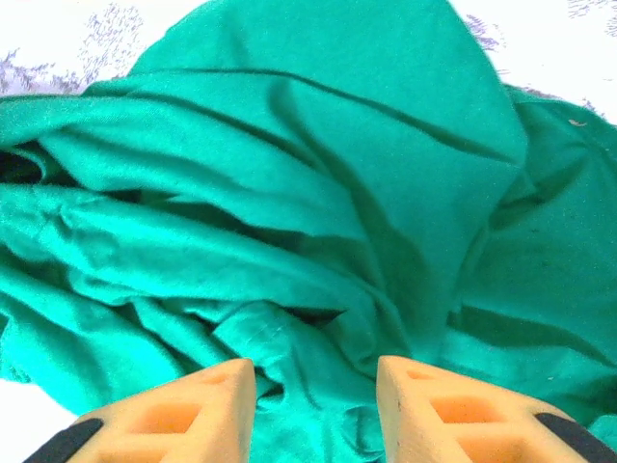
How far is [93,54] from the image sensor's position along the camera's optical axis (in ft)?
0.824

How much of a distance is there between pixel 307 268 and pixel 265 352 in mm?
37

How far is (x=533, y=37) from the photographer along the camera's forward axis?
0.698 ft

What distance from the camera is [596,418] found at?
178 mm

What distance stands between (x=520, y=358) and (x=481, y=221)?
0.067 metres

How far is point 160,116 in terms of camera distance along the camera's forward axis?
0.582 ft

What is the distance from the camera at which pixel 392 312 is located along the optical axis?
6.37 inches

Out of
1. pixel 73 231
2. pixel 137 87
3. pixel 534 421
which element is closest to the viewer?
pixel 534 421

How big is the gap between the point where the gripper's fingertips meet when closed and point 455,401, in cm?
3.4

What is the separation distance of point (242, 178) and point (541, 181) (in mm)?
154

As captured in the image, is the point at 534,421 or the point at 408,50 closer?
the point at 534,421

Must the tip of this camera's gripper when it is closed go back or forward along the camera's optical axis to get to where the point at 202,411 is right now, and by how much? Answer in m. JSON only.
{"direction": "back", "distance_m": 0.026}

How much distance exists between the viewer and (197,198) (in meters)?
0.171

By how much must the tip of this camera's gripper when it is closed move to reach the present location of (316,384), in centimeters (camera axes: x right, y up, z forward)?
(0.1, -2.4, 5.4)

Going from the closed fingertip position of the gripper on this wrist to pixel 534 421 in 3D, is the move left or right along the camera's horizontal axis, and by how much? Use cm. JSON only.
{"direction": "right", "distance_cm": 3.5}

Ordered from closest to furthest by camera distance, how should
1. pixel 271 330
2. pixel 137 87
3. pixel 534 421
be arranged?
1. pixel 534 421
2. pixel 271 330
3. pixel 137 87

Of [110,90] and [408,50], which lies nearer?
[408,50]

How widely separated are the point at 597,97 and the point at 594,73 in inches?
0.55

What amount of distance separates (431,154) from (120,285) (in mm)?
161

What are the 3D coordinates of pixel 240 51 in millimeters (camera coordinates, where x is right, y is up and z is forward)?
(-38, 96, 200)

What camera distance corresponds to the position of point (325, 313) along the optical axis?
160 mm

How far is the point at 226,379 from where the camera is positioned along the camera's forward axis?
78 millimetres

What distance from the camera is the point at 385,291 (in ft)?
0.557

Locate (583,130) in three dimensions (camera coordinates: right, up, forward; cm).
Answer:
(14.2, 5.2, 19.4)

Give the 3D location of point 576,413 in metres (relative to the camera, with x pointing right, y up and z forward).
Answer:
(0.130, -0.089, 0.183)

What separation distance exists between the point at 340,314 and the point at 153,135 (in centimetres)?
12.0

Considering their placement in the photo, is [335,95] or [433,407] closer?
[433,407]
